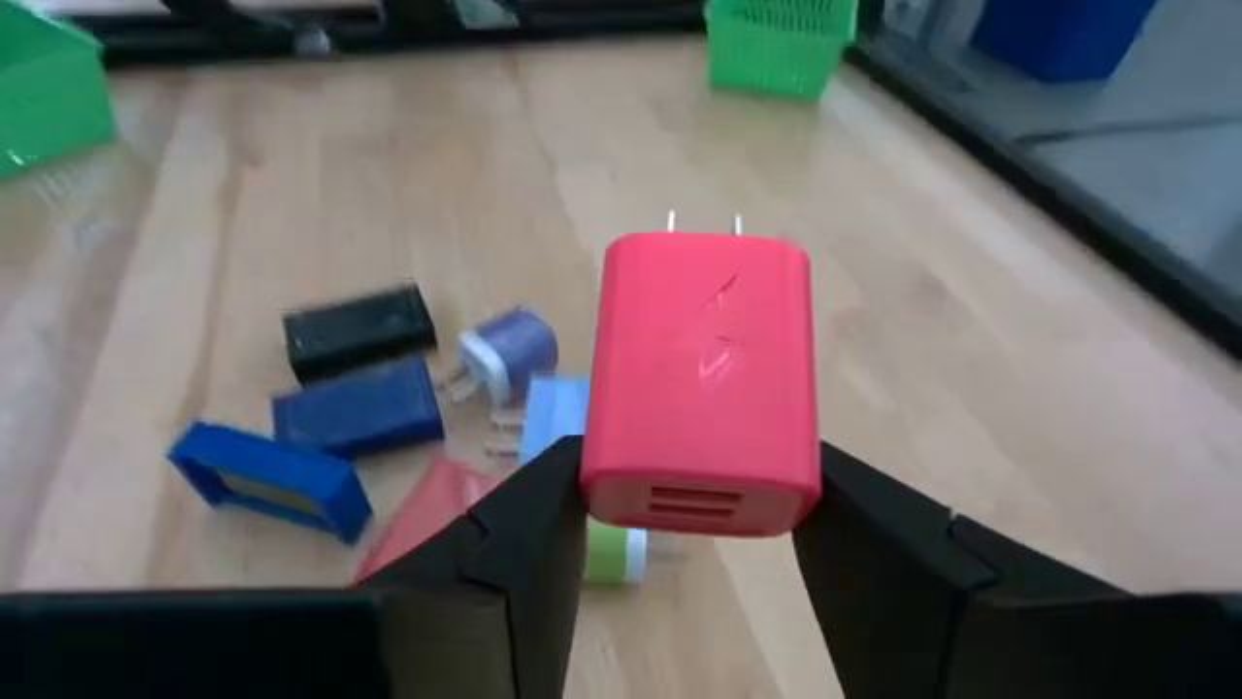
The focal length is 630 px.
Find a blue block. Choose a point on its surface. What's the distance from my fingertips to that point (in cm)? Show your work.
Where the fingertips would meet: pixel (686, 461), depth ≈ 10.9 cm
Blue block: pixel (295, 484), depth ≈ 20.7 cm
Forward = object depth - fingertip depth = 20.7 - 10.9 = 9.8 cm
Right of the fingertips ≈ -12.0 cm
Down from the fingertips ≈ 2.5 cm
Distance = √(forward² + right² + down²) = √(9.8² + (-12.0)² + 2.5²) = 15.7 cm
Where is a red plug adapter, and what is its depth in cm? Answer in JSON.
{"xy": [701, 449], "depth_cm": 7.8}
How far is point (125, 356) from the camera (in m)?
0.281
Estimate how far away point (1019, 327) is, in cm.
33.4
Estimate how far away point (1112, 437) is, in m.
0.285
